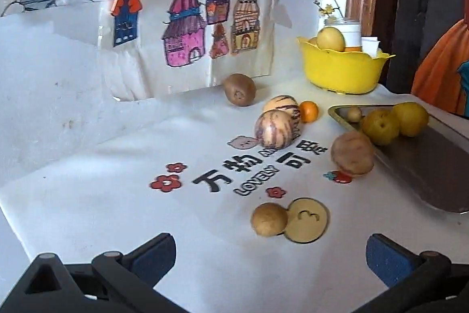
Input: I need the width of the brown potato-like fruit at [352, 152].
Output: Approximately 44 millimetres.
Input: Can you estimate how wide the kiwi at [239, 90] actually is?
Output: Approximately 52 millimetres.
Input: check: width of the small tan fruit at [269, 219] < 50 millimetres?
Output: Yep.
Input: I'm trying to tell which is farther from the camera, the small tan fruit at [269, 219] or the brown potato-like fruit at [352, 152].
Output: The brown potato-like fruit.
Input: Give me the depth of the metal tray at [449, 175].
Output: Approximately 336 millimetres.
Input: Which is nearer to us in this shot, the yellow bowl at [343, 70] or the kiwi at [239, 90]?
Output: The kiwi.
